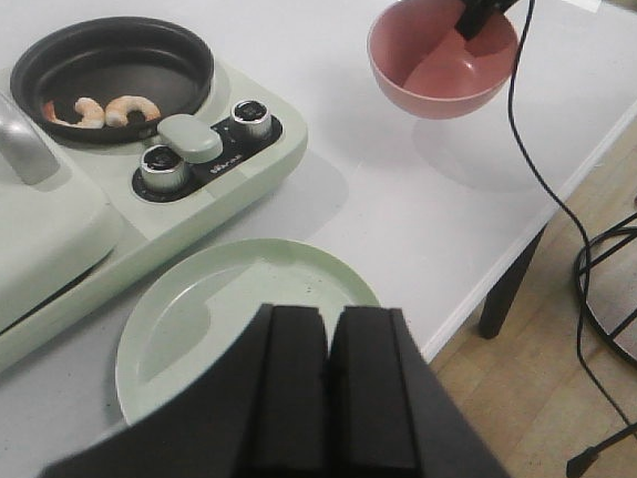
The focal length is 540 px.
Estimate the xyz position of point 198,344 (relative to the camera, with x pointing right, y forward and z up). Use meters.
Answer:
(-0.085, 0.393, -0.075)

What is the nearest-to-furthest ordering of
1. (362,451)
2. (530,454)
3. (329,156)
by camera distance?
(362,451)
(329,156)
(530,454)

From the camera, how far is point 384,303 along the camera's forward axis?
0.429 metres

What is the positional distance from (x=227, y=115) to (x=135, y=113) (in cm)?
7.8

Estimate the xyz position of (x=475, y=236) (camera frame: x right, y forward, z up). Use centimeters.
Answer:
(13.8, 47.3, 0.2)

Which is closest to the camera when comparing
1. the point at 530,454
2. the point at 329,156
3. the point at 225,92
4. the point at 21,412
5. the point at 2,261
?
the point at 2,261

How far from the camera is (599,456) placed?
1.139 m

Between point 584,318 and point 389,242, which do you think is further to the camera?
point 584,318

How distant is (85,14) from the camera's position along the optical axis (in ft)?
2.202

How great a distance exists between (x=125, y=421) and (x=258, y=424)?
32.0 cm

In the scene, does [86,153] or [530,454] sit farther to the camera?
[530,454]

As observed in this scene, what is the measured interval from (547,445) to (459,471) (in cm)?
124.2

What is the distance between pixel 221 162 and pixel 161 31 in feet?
0.595

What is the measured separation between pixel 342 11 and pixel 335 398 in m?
0.694

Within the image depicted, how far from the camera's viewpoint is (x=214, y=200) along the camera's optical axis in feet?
1.339

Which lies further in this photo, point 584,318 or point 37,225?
point 584,318

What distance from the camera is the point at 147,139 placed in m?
0.446

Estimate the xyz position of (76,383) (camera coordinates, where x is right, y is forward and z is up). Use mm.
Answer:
(-163, 378, -97)

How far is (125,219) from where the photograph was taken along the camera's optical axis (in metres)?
0.392

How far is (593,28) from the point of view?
69.9 centimetres

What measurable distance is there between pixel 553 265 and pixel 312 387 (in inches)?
59.10

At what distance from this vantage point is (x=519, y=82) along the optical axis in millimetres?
617

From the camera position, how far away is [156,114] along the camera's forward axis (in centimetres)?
46.5
